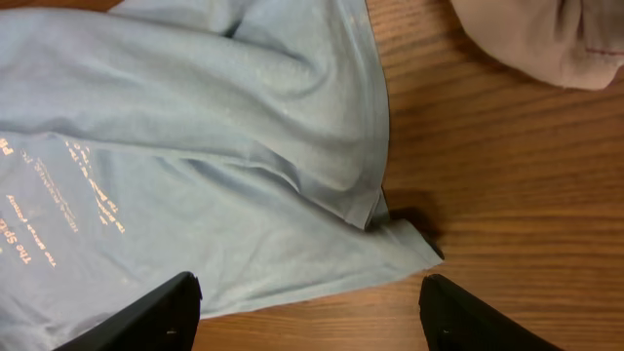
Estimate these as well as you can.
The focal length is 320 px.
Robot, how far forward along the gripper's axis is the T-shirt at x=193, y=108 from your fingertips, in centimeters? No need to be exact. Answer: 16cm ahead.
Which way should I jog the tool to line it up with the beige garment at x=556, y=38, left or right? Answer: Right!
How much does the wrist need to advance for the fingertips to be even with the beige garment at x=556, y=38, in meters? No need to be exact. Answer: Roughly 0.08m ahead of the tips.
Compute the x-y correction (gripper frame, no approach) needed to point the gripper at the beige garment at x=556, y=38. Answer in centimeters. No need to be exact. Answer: Move the gripper 11cm right and 7cm up.
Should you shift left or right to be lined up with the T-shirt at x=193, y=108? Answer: Left, that's it.
